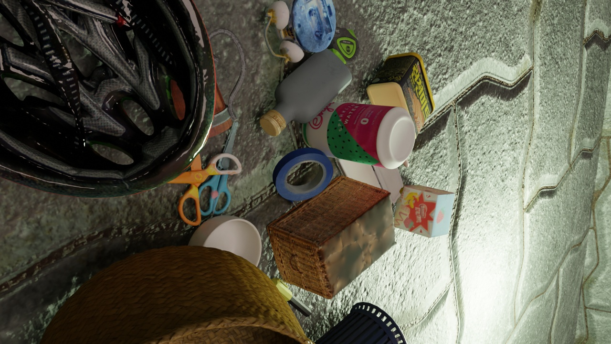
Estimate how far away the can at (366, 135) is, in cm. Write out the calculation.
Endpoints: (303, 124), (413, 146)
True span ~ 17.1 cm
Apparent span = sqrt((413 - 303)**2 + (146 - 124)**2) = 112 px
Focal length ~ 440 px
Distance = focal length * true span / apparent span = 440 * 17.1 / 112 = 67.2 cm
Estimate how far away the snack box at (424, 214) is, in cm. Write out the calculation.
Endpoints: (395, 205), (451, 217)
True span ~ 12.1 cm
Apparent span = sqrt((451 - 395)**2 + (217 - 205)**2) = 57 px
Distance = focal length * true span / apparent span = 440 * 12.1 / 57 = 93.4 cm
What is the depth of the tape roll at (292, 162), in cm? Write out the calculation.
Endpoints: (272, 174), (333, 174)
True span ~ 9.4 cm
Apparent span = 333 - 272 = 61 px
Distance = focal length * true span / apparent span = 440 * 9.4 / 61 = 67.8 cm
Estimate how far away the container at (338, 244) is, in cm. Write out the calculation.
Endpoints: (278, 270), (389, 194)
True span ~ 22.1 cm
Apparent span = sqrt((389 - 278)**2 + (270 - 194)**2) = 135 px
Distance = focal length * true span / apparent span = 440 * 22.1 / 135 = 72.0 cm
